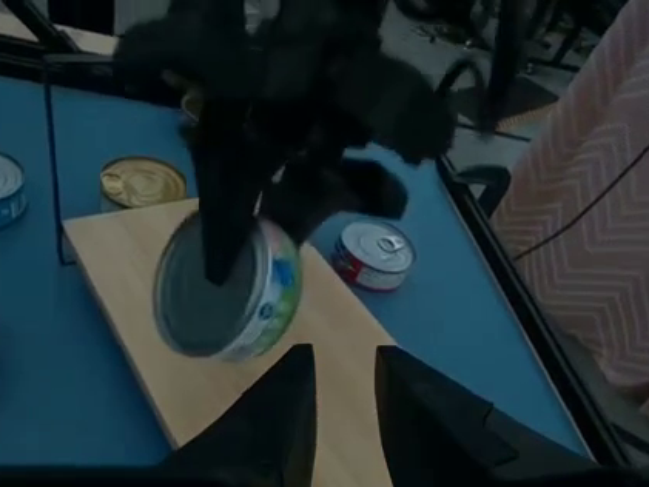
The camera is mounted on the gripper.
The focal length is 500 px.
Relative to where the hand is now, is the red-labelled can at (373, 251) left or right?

My answer: right.

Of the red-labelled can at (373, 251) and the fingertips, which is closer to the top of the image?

The red-labelled can at (373, 251) is nearer the top of the image than the fingertips.

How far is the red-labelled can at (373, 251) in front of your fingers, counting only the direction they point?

About 39.6 cm.

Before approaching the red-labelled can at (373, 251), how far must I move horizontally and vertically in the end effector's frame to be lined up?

Shift 6.3 cm right and 9.8 cm down.

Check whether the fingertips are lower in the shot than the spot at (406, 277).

Yes.

